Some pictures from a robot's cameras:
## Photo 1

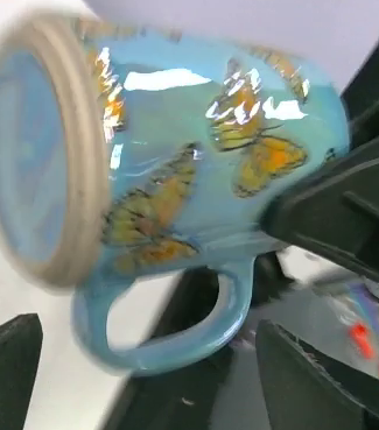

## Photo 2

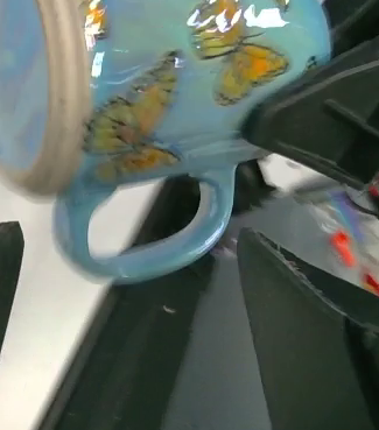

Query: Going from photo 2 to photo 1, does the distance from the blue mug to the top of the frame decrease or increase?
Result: increase
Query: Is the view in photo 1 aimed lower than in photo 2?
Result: no
